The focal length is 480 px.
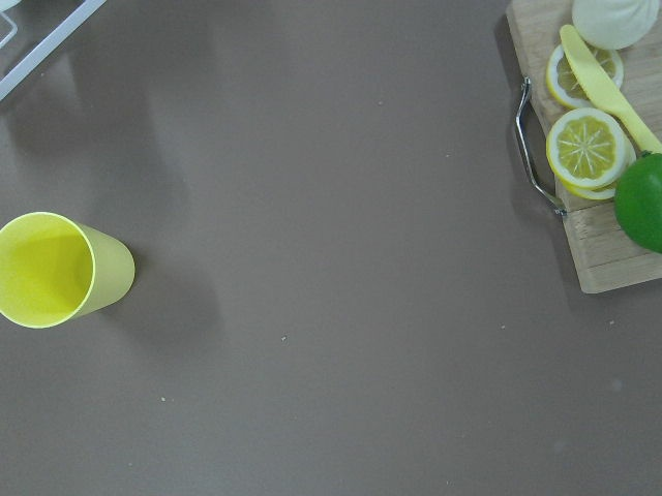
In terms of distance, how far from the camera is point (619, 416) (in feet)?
1.20

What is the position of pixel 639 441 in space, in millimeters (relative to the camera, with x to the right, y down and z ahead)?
(234, 145, 363)

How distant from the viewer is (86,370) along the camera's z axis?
1.261 ft

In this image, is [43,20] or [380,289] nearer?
[380,289]

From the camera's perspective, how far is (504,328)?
374 mm

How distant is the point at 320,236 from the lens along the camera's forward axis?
38.4 cm

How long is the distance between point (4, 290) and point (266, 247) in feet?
0.59

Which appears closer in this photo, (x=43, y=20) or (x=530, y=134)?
(x=530, y=134)

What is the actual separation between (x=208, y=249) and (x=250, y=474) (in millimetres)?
179

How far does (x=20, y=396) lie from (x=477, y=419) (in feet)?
1.19

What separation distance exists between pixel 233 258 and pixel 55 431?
19.7 cm

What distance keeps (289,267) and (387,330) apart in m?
0.09

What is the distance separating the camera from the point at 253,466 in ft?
1.23

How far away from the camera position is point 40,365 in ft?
1.27

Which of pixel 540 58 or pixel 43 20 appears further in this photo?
pixel 43 20

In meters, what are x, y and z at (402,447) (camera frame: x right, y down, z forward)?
(0.055, 0.152, 0.370)

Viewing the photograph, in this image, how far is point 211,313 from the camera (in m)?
0.38

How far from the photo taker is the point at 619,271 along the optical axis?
355 mm

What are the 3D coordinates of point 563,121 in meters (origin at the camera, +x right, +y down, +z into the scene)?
(0.168, -0.094, 0.349)

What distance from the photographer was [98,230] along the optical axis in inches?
14.17

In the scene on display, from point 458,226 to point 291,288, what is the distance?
0.14 metres
